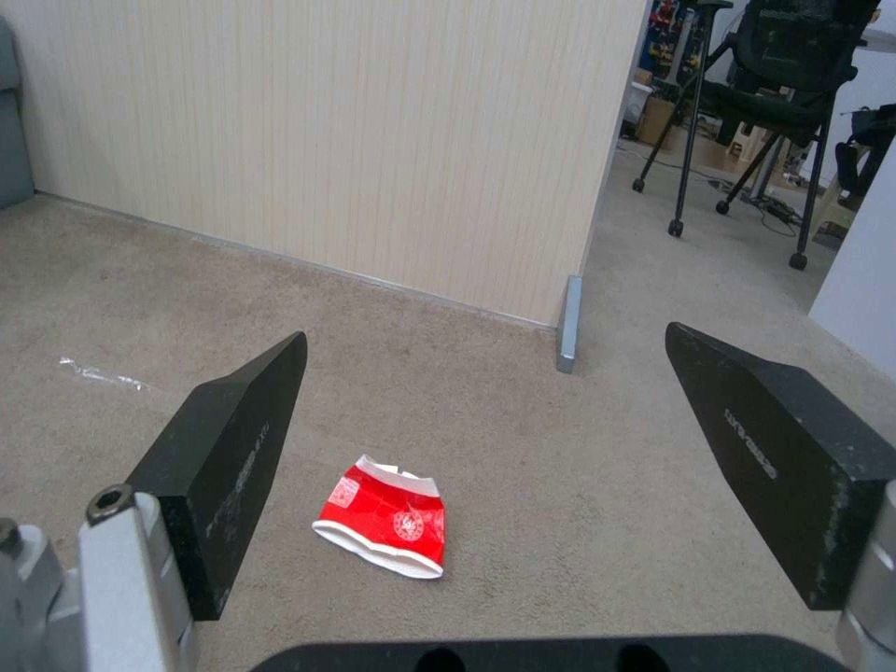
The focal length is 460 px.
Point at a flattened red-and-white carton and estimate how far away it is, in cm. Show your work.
Location: (384, 515)
Opposite edges: (331, 493), (445, 538)
Span in the image = sqrt((445 - 331)^2 + (538 - 493)^2) = 123 px
Actual span: about 15.6 cm
Depth = focal length * actual span / span in the image = 460 * 15.6 / 123 = 58.3 cm
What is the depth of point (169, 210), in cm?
103.3
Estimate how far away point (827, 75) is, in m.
1.728
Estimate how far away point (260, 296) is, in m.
0.923
